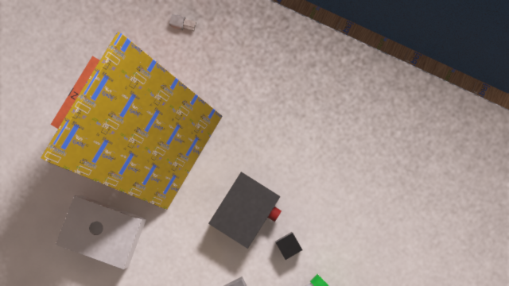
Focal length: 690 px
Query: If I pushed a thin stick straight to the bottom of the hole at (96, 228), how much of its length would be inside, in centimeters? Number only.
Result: 1.0
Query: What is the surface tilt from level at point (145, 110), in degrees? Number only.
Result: 68
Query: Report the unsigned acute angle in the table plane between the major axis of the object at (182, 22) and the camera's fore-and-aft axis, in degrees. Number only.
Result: 77
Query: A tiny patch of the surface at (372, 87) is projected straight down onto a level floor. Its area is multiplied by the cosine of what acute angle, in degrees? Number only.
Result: 0
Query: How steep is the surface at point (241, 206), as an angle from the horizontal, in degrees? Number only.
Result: 0
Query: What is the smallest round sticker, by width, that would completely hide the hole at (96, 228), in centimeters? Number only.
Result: 1.7
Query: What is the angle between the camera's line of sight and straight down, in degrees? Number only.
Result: 5
